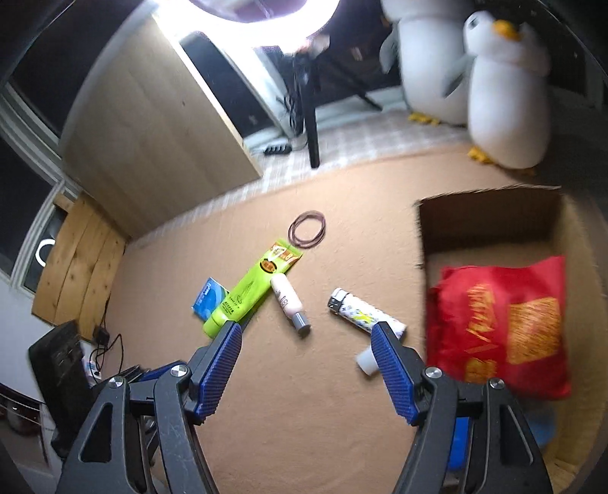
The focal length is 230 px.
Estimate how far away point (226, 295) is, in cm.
31.3
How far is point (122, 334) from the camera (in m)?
0.438
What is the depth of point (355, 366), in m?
0.207
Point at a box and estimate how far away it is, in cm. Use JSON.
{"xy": [503, 234], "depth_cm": 18.1}
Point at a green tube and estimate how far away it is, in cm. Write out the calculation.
Location: (279, 258)
Edges: (206, 334), (291, 245)
Apparent span = √((291 − 206)² + (334 − 245)²) = 123 px
True span ≈ 15.9 cm
Distance from the camera = focal length × true span / apparent span = 230 × 15.9 / 123 = 29.7 cm
